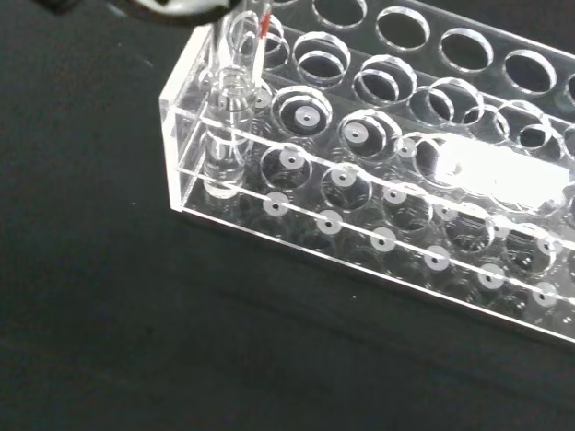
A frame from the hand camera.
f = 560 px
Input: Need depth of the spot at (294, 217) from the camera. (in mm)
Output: 242 mm
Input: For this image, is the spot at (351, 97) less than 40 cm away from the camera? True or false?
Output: true
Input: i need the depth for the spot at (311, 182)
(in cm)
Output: 21.6 cm
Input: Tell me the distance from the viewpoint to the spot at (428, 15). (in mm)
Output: 205 mm
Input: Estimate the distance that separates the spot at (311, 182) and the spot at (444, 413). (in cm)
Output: 10.3 cm
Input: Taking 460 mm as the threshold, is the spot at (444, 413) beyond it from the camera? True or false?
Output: false
